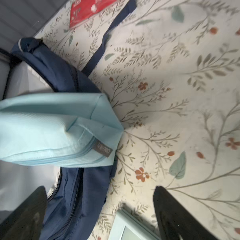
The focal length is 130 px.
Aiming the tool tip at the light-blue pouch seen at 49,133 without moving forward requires 5.1cm to the left and 1.1cm up.
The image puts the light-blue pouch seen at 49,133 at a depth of 13.7cm.
